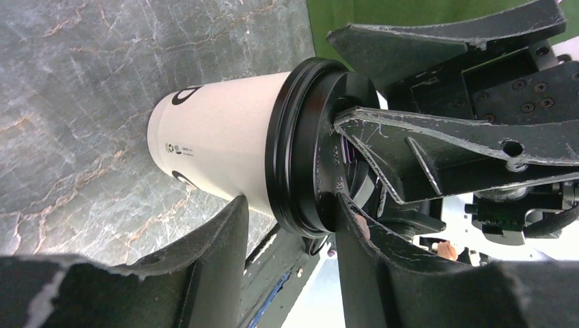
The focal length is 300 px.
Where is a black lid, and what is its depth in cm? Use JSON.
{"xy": [310, 171], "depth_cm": 11.4}
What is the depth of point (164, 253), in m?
0.079
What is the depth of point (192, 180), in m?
0.163
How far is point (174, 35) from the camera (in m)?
0.192
